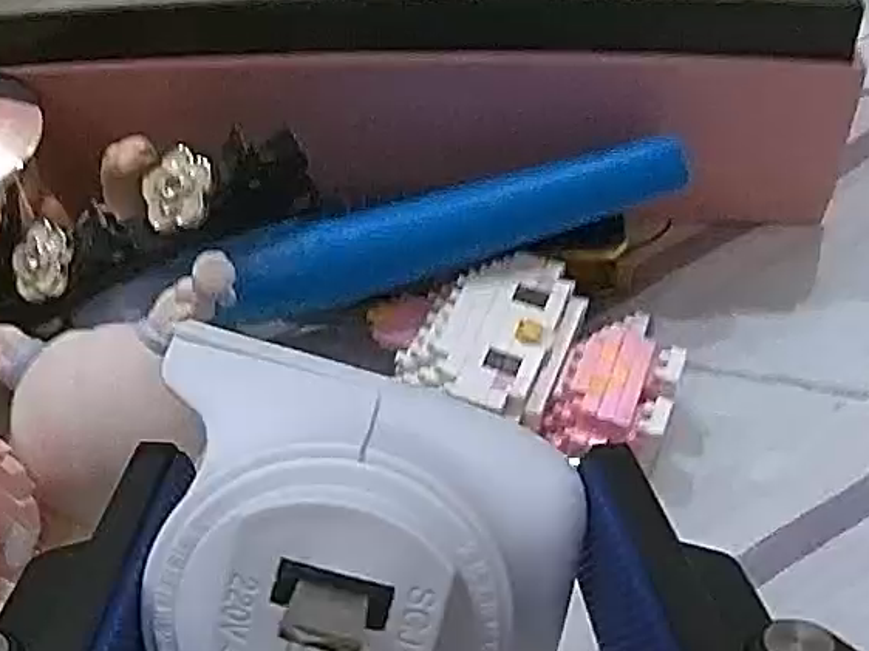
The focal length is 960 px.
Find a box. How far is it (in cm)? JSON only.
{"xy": [302, 107], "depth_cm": 20.4}
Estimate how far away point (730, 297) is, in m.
0.20
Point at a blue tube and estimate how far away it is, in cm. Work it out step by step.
Location: (456, 228)
Edges: (236, 285), (689, 178)
Apparent size = √((689 − 236)² + (285 − 178)²) = 465 px
True size ≈ 9.0 cm
Distance from the camera = focal length × true size / apparent size = 960 × 9.0 / 465 = 18.6 cm
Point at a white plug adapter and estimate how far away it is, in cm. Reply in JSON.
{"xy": [365, 563], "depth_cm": 8.2}
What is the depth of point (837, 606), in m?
0.15
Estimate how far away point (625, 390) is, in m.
0.17
